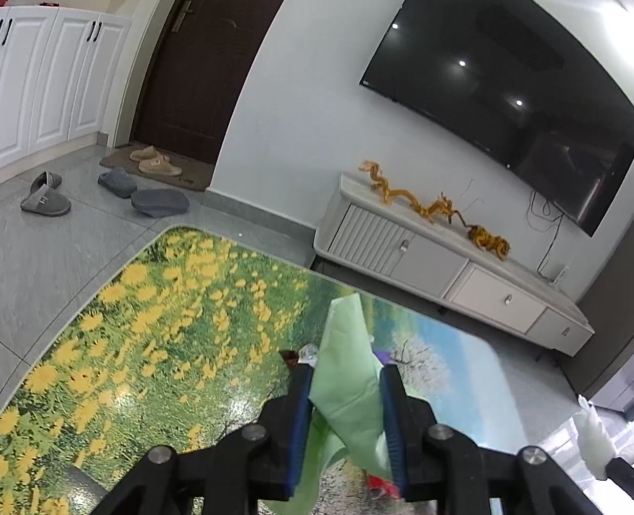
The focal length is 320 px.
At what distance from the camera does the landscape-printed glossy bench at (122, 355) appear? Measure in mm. 241 mm
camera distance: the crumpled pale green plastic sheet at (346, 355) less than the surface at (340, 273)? yep
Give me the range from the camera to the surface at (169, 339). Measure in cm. 28.1 cm
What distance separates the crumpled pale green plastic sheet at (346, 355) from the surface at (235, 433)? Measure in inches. 1.9 in
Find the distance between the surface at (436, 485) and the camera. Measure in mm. 57 mm
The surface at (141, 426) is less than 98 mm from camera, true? nope
